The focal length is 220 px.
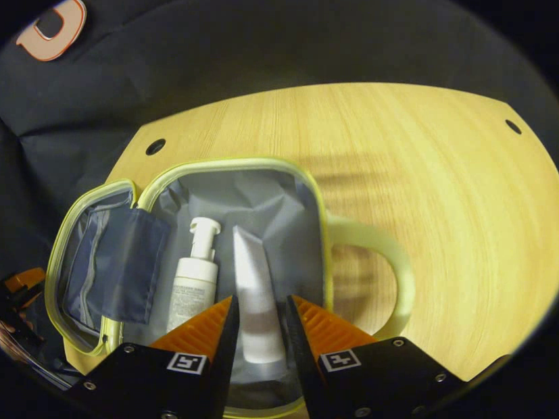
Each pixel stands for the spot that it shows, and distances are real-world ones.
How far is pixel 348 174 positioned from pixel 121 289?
0.289m

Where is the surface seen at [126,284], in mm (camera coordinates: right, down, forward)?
(-145, 84, 160)

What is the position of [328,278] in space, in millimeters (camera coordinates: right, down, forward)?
(36, 54, 143)

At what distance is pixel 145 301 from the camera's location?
17.6 centimetres

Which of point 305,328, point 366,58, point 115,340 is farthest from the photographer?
point 366,58

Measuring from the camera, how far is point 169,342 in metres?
0.077

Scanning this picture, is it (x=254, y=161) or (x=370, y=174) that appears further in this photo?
(x=370, y=174)

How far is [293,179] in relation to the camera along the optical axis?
211 millimetres

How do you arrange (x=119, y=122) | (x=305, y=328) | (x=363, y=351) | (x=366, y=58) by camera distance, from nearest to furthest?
(x=363, y=351), (x=305, y=328), (x=366, y=58), (x=119, y=122)

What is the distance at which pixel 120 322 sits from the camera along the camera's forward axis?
0.480 ft

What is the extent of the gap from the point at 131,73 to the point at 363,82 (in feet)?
1.496

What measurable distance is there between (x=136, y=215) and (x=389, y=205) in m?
0.275

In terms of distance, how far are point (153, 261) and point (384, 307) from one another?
0.244m

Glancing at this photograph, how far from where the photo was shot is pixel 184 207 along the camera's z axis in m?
0.246

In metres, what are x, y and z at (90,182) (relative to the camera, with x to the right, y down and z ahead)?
(-0.447, -0.072, 0.369)

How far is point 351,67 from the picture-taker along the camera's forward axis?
11.93 inches

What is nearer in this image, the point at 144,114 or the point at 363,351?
the point at 363,351

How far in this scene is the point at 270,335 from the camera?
0.444 feet

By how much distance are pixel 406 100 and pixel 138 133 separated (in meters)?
0.596

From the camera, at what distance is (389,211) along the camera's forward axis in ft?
0.725

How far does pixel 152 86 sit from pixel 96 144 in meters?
0.253

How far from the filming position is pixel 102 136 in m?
0.388

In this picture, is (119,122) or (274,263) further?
(119,122)
